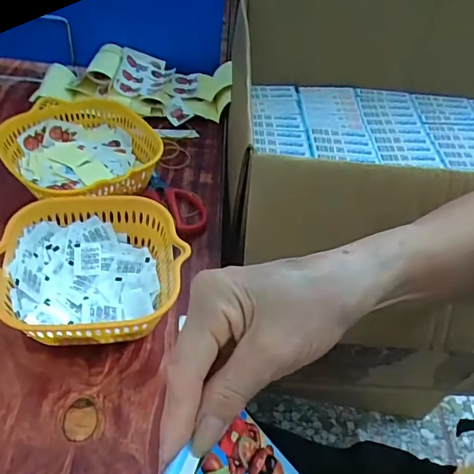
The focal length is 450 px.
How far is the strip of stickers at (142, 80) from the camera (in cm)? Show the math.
Edges: (45, 72), (230, 100)
Real size ≈ 25.5 cm
Size in pixels = √((230 - 45)² + (100 - 72)²) = 187 px
Depth = focal length · real size / size in pixels = 450 · 25.5 / 187 = 61.4 cm
